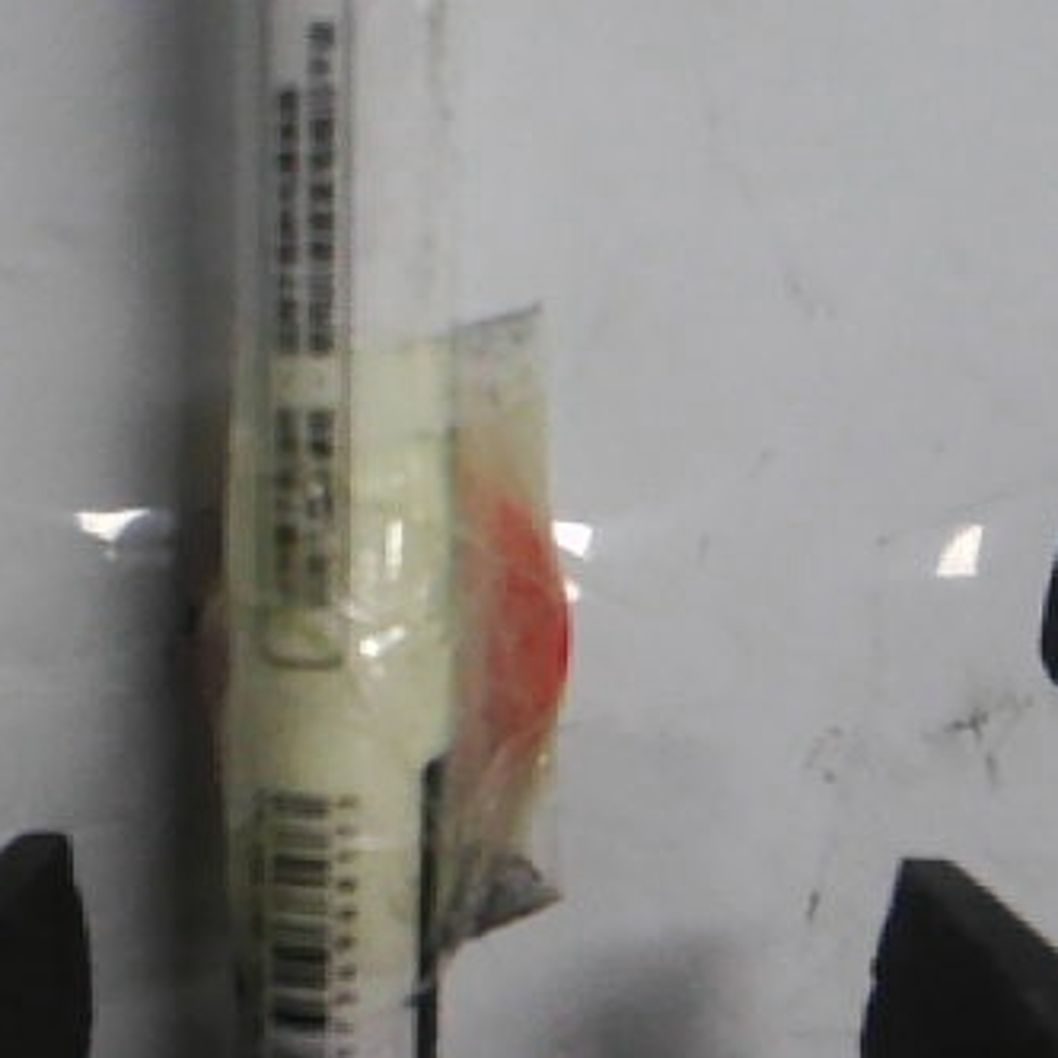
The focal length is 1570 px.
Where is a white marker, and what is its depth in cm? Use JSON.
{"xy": [342, 390], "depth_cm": 10.1}
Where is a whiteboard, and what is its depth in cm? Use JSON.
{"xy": [874, 125], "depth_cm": 13.2}
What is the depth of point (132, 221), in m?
0.111
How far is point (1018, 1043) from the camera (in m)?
0.090
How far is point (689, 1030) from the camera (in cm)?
13.6
